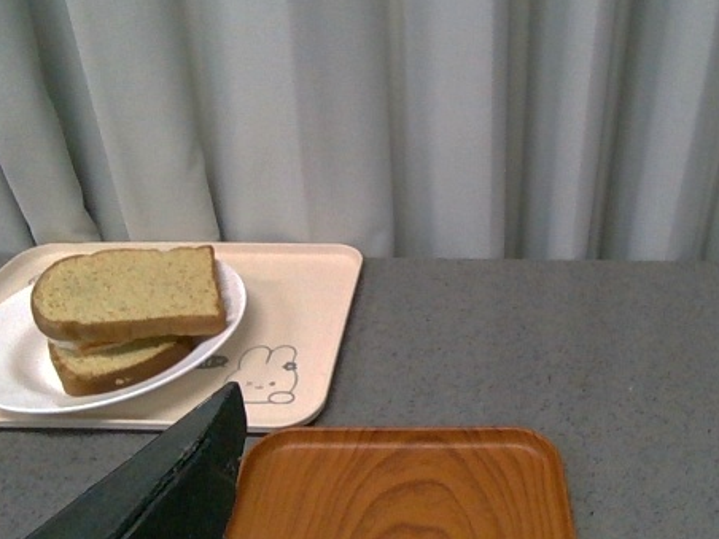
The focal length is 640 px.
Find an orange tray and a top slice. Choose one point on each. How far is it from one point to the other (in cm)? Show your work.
Orange tray: pixel (365, 527), depth ≈ 40.0 cm
Top slice: pixel (120, 294), depth ≈ 49.8 cm
Gap across the image ≈ 24.9 cm
Depth gap = 49.8 - 40.0 = 9.8 cm
Distance = √(gap across the image² + depth gap²) = √(24.9² + 9.8²) = 26.8 cm
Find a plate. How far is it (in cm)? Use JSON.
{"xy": [3, 366], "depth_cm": 53.2}
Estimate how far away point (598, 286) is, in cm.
64.9
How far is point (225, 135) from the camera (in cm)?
63.3
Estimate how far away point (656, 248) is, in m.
0.690
